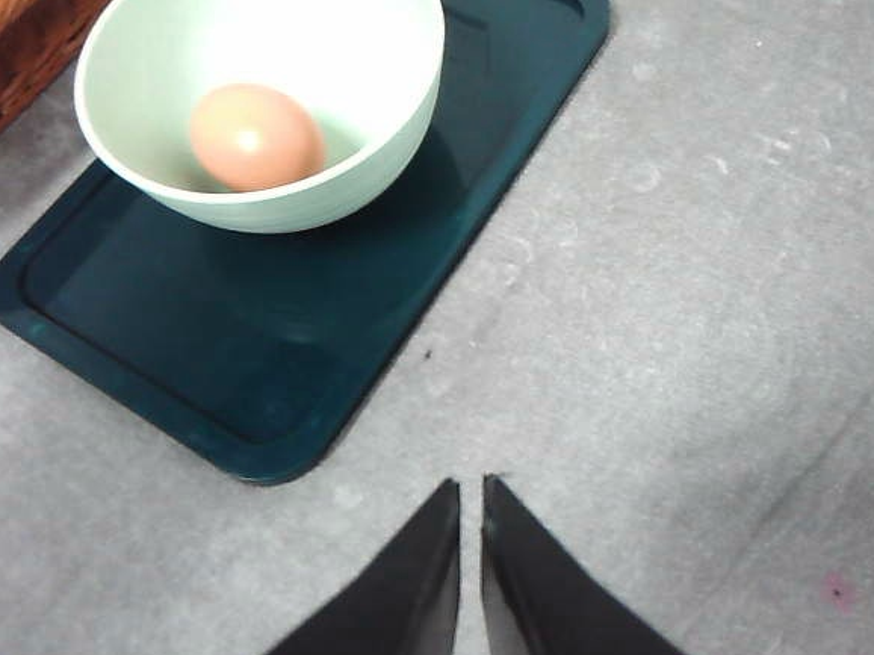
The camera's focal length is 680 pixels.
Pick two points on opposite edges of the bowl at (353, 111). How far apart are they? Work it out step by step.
Actual size ≈ 12.1 cm
Edges: (74, 104), (434, 104)
Size in the image = 434 − 74 = 360 px
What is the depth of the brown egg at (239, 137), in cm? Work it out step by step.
Actual size ≈ 4.7 cm
Edges: (191, 146), (316, 125)
Size in the image = √((316 − 191)² + (146 − 125)²) = 127 px
Distance = focal length × actual size ÷ size in the image = 680 × 4.7 ÷ 127 = 25.2 cm
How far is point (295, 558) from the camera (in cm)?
23.4
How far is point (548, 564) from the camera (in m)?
0.091
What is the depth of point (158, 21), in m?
0.267
